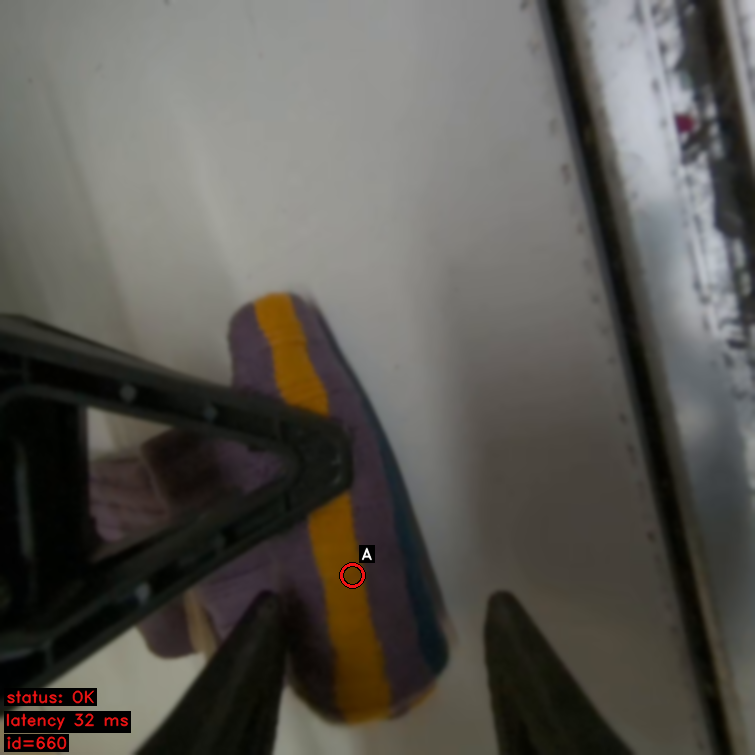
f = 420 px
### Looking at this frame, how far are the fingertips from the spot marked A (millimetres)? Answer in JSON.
{"value_mm": 12}

